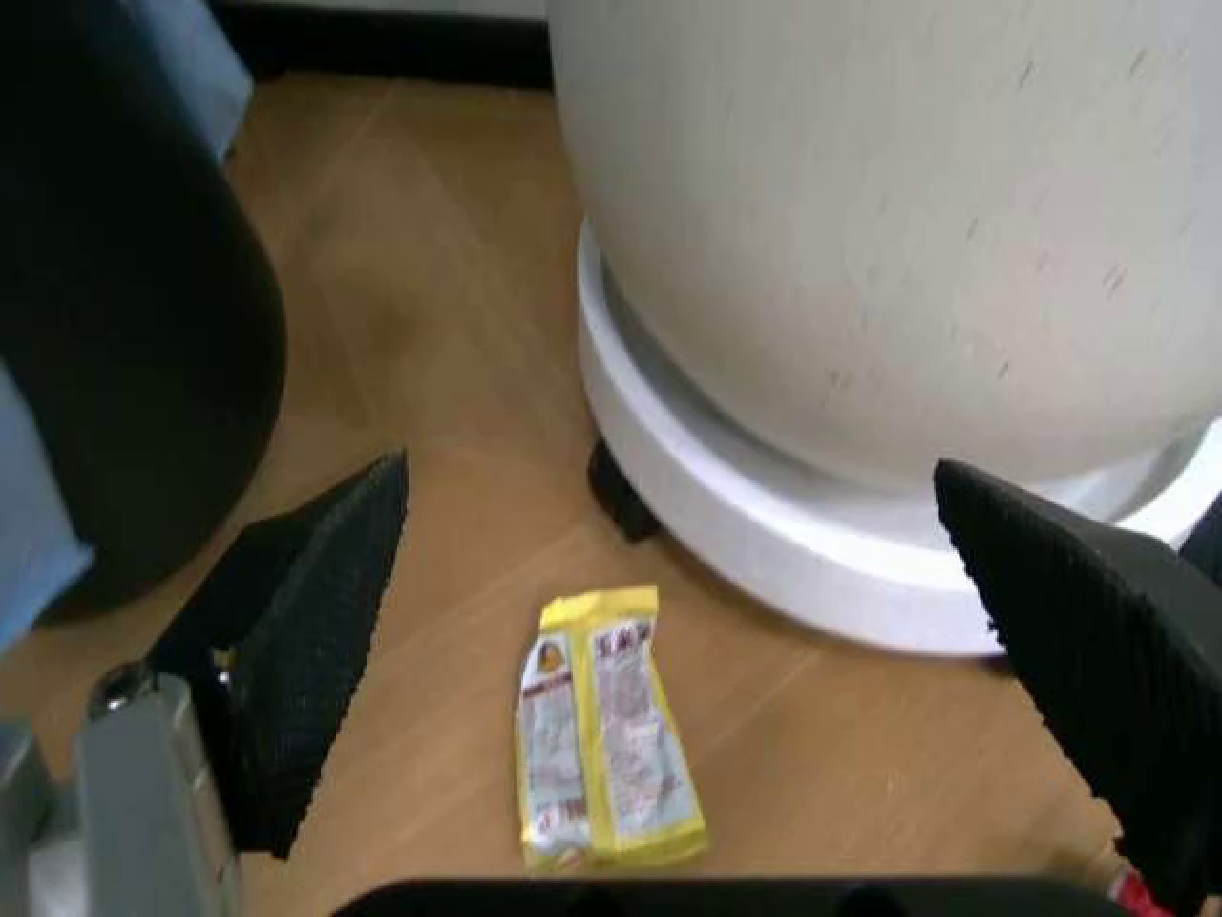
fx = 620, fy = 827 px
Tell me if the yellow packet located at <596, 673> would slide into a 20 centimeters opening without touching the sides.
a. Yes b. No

a. Yes

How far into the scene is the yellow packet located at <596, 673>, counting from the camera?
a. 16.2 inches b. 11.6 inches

a. 16.2 inches

